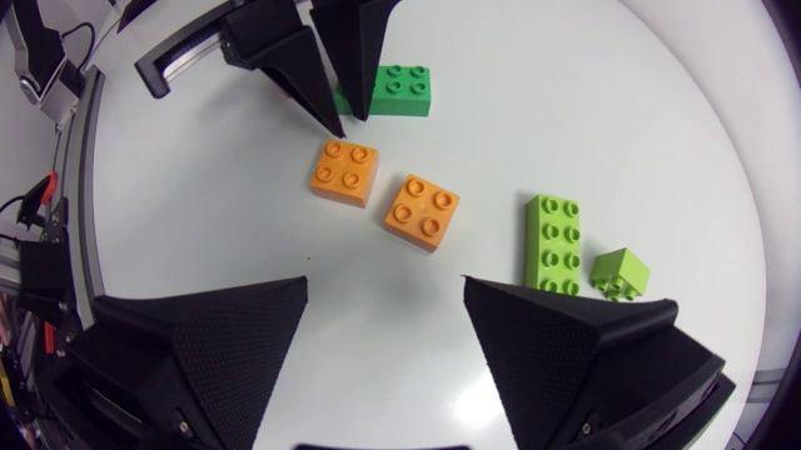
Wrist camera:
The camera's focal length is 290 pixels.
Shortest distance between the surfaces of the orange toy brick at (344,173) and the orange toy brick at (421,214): 1.4cm
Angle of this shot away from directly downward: 14°
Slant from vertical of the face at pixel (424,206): 87°
